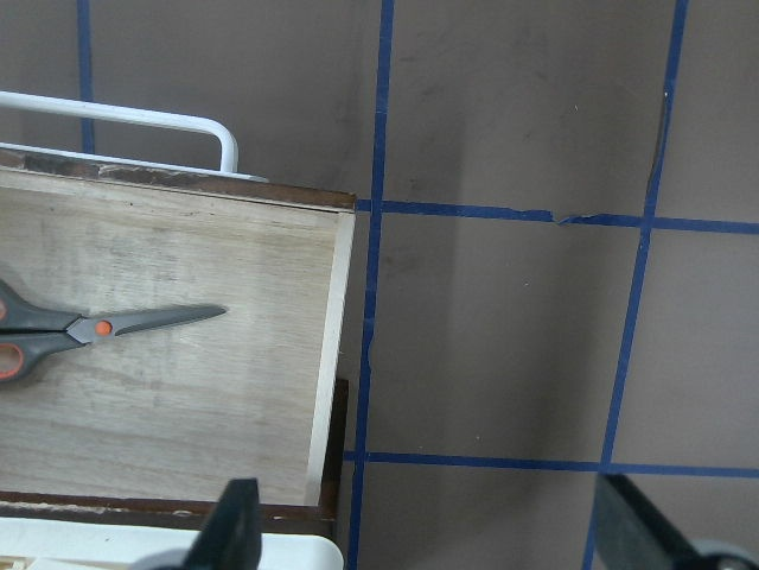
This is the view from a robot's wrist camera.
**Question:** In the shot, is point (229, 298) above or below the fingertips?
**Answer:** In the shot, point (229, 298) is above the fingertips.

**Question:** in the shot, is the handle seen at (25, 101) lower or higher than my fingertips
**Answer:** In the shot, the handle seen at (25, 101) appears higher than the fingertips.

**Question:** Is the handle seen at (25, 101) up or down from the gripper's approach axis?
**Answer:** Move up.

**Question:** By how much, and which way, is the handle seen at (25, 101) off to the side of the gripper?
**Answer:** That's 22 centimetres to the left.

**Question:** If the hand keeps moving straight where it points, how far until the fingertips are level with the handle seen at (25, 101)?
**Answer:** About 17 centimetres along the axis.

